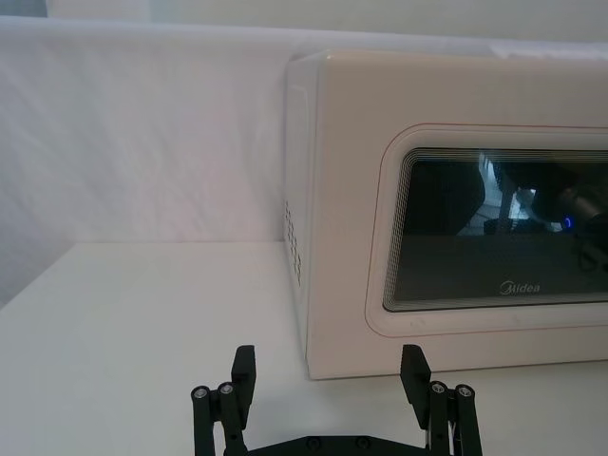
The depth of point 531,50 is 516 mm.
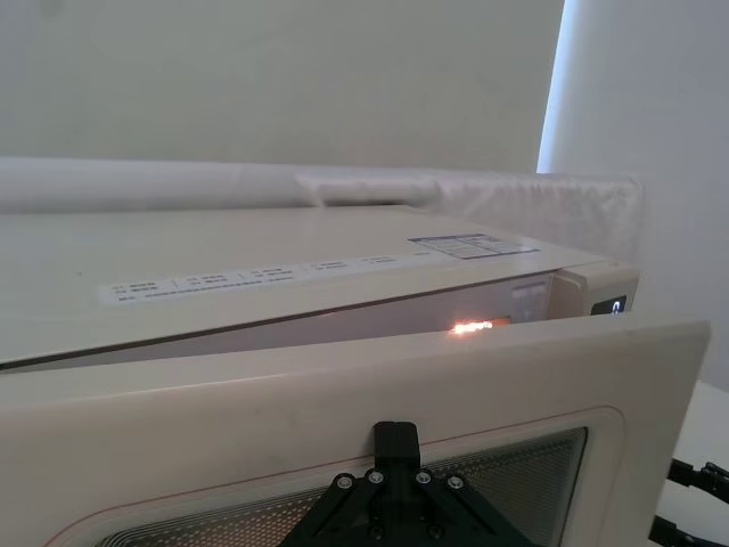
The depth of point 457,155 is 791 mm.
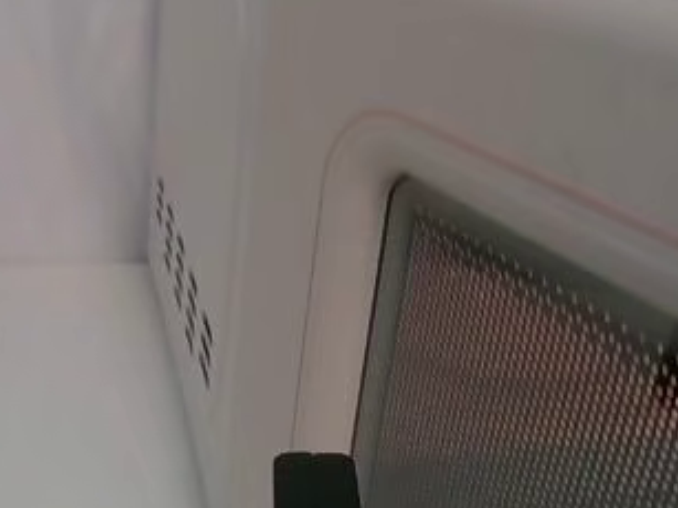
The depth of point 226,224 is 329 mm.
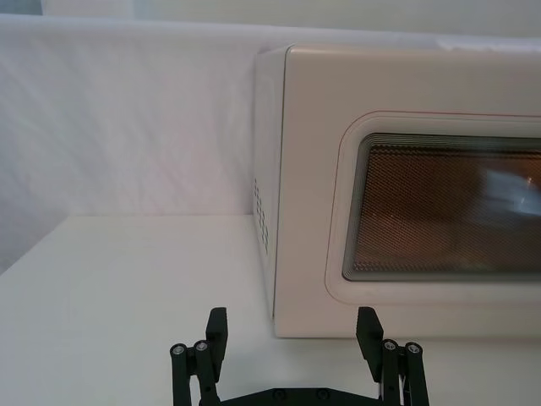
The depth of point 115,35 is 453 mm.
